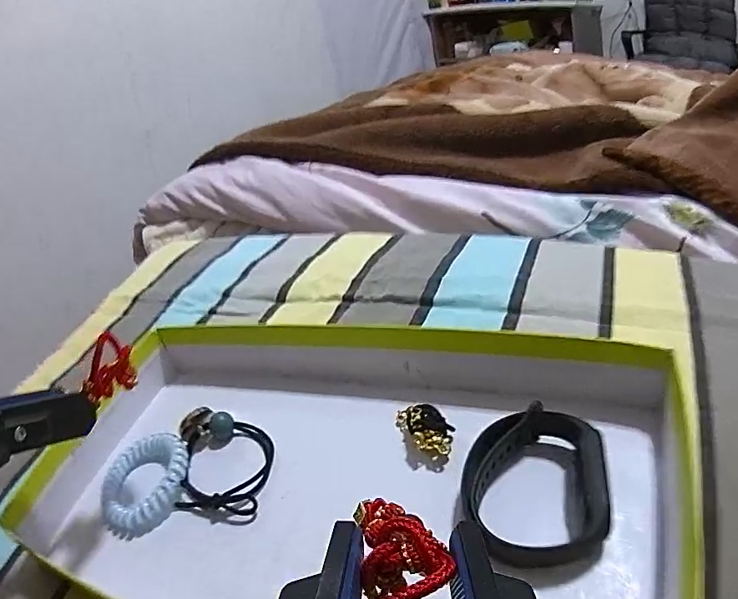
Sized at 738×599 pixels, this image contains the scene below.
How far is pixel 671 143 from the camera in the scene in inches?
20.12

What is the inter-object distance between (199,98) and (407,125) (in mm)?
986

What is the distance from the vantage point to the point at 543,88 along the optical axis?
3.219 ft

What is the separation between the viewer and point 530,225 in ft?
1.55

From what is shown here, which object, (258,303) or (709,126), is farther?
(709,126)

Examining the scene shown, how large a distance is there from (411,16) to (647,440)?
2.43m

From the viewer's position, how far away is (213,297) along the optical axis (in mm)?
376

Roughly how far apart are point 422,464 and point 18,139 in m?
1.31

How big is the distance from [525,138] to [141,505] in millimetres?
637

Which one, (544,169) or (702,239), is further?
(544,169)

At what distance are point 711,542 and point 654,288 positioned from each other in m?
0.17

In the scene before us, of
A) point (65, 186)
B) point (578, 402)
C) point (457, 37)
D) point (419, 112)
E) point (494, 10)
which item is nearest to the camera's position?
point (578, 402)

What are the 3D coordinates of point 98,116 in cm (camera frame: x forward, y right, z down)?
(118.9, -71.7, -52.7)

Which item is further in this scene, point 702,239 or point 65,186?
point 65,186

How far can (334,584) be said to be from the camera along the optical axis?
0.269 feet

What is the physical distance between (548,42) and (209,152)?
203.1 centimetres

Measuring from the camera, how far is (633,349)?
0.630ft

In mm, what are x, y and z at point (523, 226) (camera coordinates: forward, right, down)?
(477, 146, -74)

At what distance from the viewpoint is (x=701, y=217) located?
41.0 cm

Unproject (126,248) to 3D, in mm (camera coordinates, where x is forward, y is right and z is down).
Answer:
(1337, -678, -171)

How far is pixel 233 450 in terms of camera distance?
233mm

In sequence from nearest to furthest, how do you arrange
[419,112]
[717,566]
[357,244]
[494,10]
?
[717,566]
[357,244]
[419,112]
[494,10]

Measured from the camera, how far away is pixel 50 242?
1.15 metres
